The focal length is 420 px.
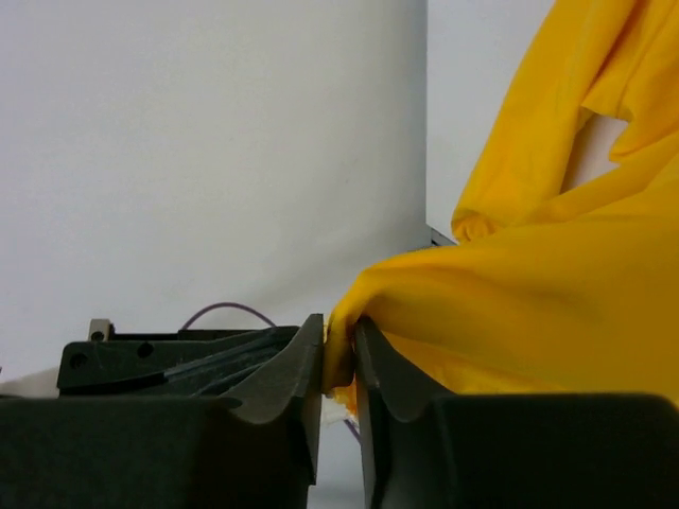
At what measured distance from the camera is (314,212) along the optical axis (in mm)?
818

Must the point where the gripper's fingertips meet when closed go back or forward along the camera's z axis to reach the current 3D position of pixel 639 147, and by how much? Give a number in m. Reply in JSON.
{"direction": "forward", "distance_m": 0.154}

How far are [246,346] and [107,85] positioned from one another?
2.191 feet

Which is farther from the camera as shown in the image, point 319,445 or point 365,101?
point 319,445

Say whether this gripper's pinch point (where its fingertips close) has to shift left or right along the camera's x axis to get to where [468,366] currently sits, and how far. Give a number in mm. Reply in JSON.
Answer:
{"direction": "right", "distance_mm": 48}

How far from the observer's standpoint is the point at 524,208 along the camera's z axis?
16.49 inches

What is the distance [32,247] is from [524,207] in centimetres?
78.5

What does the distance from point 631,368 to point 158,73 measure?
739 mm

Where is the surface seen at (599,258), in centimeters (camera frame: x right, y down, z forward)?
(9.8, -0.1, 16.1)

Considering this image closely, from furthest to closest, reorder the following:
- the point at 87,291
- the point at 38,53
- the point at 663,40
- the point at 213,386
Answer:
1. the point at 87,291
2. the point at 38,53
3. the point at 663,40
4. the point at 213,386

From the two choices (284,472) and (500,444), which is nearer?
(500,444)

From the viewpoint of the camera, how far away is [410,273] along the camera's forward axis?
14.4 cm

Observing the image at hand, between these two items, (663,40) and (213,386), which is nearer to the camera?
(213,386)

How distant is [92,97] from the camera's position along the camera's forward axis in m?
0.66

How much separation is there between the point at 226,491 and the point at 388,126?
0.81 meters

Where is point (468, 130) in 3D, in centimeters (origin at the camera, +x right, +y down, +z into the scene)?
(17.2, -18.3, 59.2)

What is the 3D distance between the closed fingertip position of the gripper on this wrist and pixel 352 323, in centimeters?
1.5

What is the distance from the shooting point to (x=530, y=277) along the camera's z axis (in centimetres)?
15.4

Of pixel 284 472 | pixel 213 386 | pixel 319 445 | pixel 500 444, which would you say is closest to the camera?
pixel 500 444

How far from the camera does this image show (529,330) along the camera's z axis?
0.506 feet

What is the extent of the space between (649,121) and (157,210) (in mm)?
715

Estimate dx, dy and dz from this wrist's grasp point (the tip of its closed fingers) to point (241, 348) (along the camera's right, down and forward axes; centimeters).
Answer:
(-4.1, 1.6, 2.5)

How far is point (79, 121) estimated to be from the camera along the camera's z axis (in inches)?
26.14

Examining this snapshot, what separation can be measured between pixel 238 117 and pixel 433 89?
1.092 feet

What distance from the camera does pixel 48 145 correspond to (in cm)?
66.7

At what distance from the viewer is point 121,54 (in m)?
0.65

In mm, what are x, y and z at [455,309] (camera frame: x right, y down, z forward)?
(38, 17, 146)
